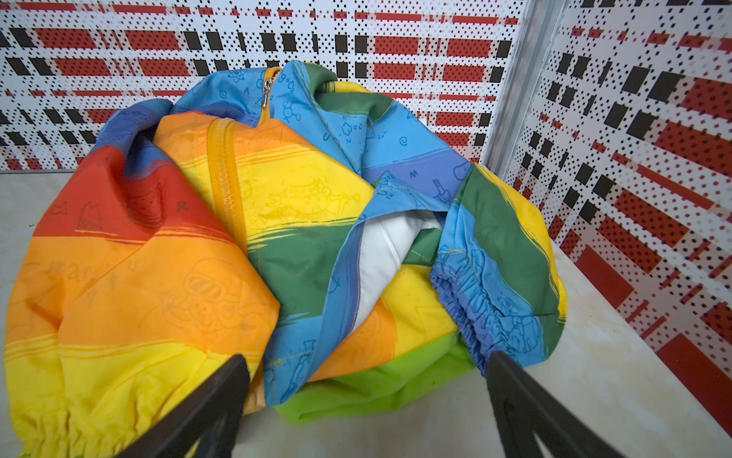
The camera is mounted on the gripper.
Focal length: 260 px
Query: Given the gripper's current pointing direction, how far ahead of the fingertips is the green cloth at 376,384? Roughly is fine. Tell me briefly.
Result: Approx. 38mm.
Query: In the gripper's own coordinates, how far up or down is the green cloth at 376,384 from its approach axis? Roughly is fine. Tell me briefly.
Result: 67mm down in the wrist view.
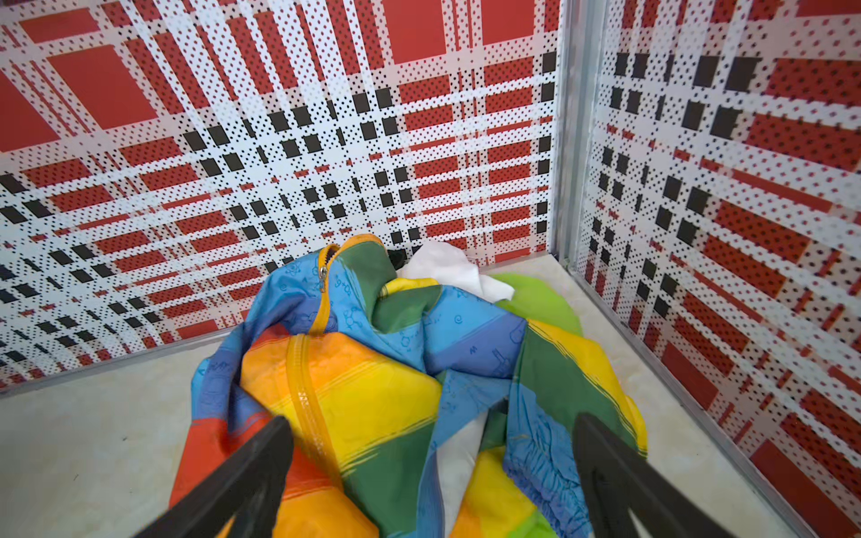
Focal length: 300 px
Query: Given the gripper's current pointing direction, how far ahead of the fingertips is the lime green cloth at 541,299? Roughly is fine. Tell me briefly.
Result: Approx. 246mm.
